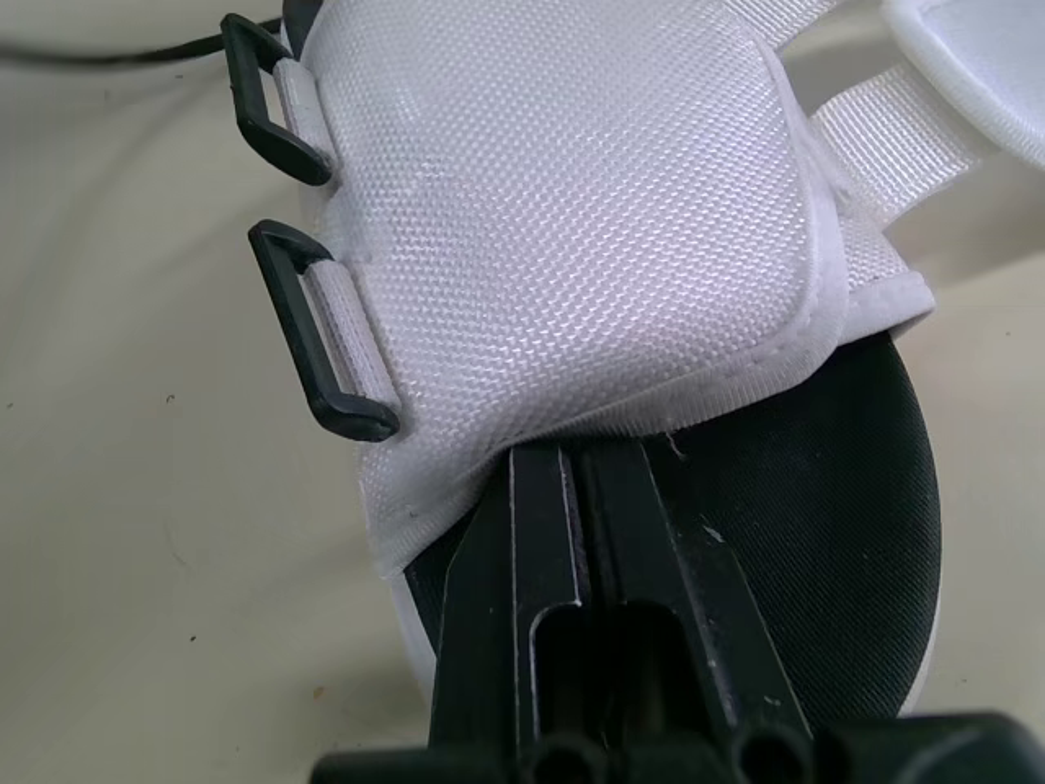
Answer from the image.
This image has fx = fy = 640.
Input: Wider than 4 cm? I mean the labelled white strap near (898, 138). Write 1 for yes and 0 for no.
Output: 0
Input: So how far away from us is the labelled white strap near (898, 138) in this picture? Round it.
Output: 9 cm.
